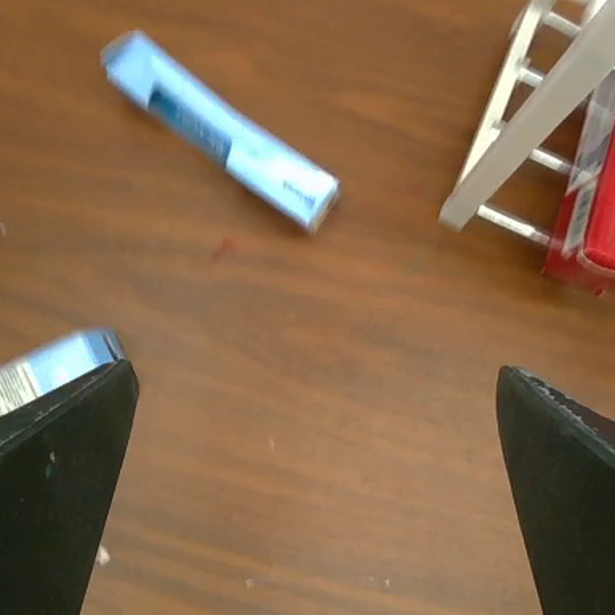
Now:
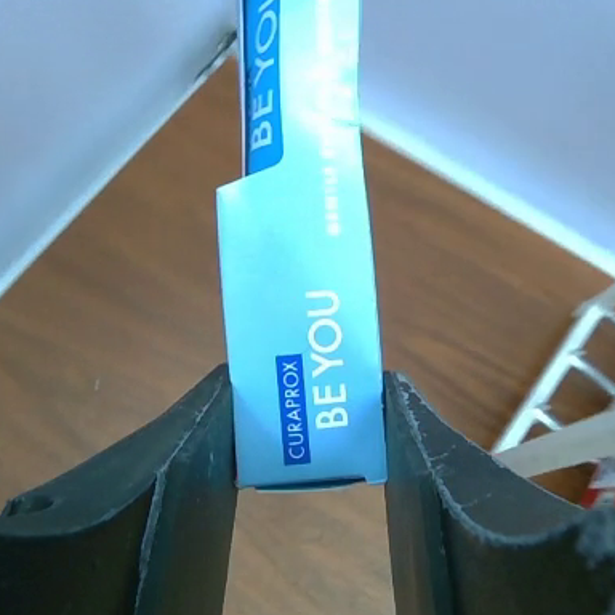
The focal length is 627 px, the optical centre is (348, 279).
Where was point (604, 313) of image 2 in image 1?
[540, 14]
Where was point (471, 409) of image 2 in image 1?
[423, 151]
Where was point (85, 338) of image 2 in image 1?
out of view
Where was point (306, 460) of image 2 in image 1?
moved
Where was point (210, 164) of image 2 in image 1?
out of view
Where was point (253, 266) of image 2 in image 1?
out of view
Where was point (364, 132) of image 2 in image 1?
out of view
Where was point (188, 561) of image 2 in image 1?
on the gripper
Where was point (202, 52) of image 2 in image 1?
out of view
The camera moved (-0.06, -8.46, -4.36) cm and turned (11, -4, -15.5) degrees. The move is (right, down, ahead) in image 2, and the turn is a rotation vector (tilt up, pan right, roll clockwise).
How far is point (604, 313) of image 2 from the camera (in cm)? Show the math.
Same point in image 1: (540, 14)
Lens distortion: small
With the camera's turn undone = (540, 14) rotated by (-11, 4, 15.5) degrees = (624, 204)
Parallax in y = 204 - 313 = -109 px
Pixels from centre = 204 - 279 = -75 px
Depth = (focal length * move down - pixels from centre * move ahead) / parallax = (627 * (-8.46) - (-75) * (-4.36)) / (-109) = (-5304.42 - 327) / (-109) = -5631.42 / (-109) = 51.7 cm
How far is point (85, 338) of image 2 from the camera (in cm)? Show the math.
Same point in image 1: out of view, so can't triangulate
Depth by eye ~ 46.0 cm
